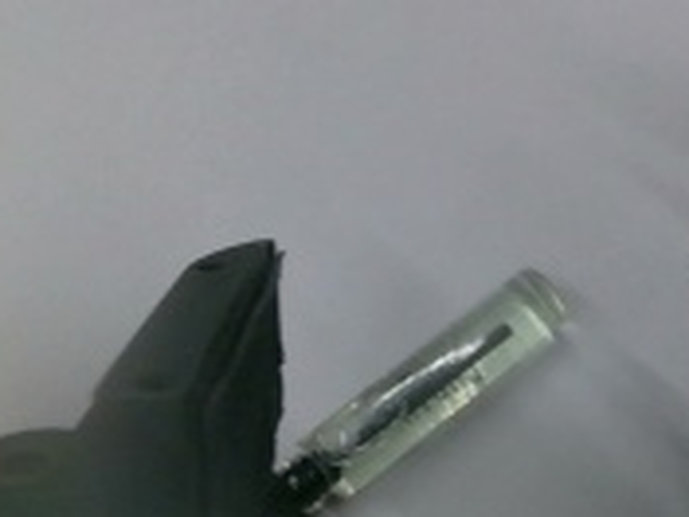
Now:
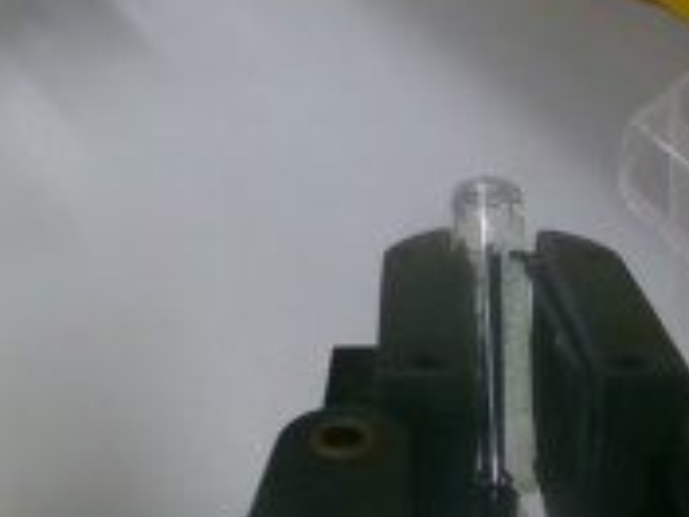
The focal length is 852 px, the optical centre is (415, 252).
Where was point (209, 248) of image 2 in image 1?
[117, 33]
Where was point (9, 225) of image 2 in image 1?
out of view
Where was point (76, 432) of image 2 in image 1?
out of view
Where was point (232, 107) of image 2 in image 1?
out of view
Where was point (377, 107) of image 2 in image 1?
out of view
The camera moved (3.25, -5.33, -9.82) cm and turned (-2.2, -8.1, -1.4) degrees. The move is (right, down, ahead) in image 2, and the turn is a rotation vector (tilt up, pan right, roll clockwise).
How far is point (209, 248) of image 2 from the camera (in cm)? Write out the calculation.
In image 1: (117, 33)
Lens distortion: small
Without the rotation = (117, 33) rotated by (2.2, 8.1, 1.4) degrees = (250, 1)
Parallax in y = 1 − 248 = -247 px
Pixels from centre = 1 − 252 = -251 px
Depth = (focal length × move down − pixels from centre × move ahead) ÷ parallax = (852 × (-5.33) − (-251) × (-9.82)) ÷ (-247) = (-4541.16 − 2464.82) ÷ (-247) = -7005.98 ÷ (-247) = 28.4 cm
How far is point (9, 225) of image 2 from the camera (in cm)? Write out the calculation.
In image 1: out of view, so can't triangulate
Depth by eye ≈ 31.0 cm
